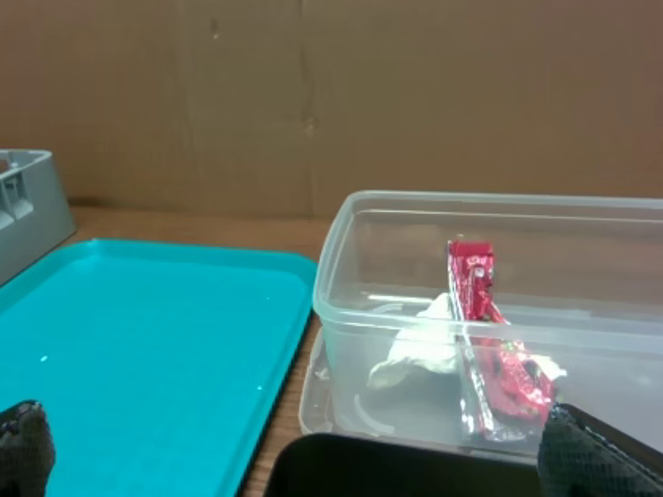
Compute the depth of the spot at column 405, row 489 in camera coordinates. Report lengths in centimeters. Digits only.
27.3
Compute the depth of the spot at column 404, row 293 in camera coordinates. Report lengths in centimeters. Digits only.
46.0
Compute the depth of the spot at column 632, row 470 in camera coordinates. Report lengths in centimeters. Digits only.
7.3
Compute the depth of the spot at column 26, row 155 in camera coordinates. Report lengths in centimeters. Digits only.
58.7
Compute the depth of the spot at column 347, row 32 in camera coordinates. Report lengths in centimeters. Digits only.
53.7
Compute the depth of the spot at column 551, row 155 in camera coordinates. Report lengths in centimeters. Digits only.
55.8
